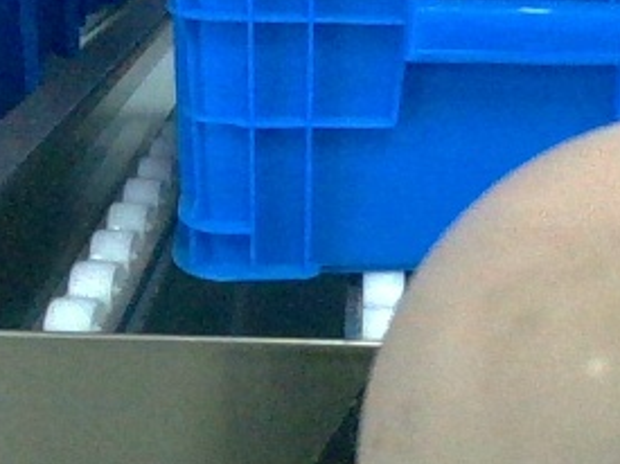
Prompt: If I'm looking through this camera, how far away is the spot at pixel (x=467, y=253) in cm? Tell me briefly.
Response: Looks like 8.2 centimeters.

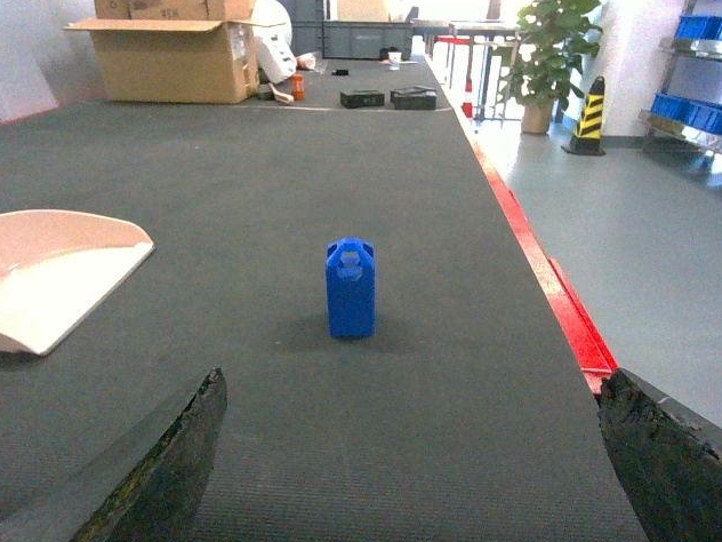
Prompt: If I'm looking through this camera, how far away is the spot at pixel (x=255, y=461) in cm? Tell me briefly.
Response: Looks like 32.9 centimeters.

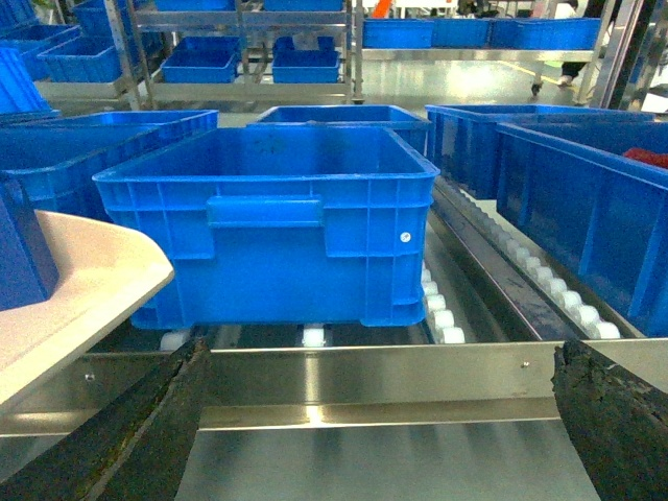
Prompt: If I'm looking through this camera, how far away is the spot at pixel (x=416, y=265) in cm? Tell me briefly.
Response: Looks like 42.1 centimeters.

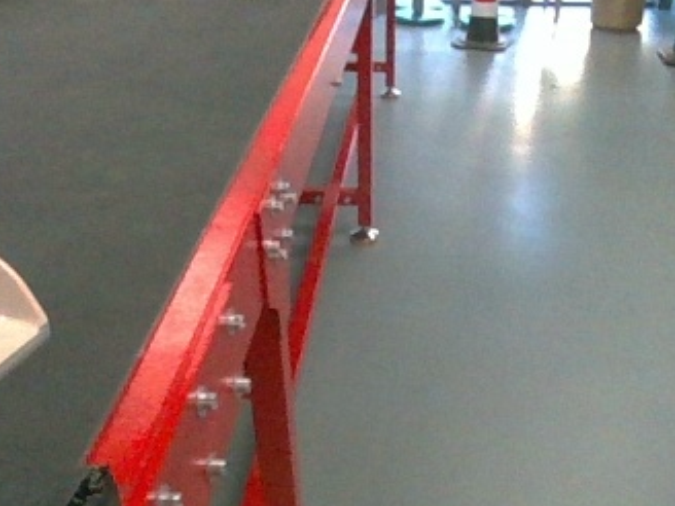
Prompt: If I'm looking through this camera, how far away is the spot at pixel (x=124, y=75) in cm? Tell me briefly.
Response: Looks like 106.5 centimeters.

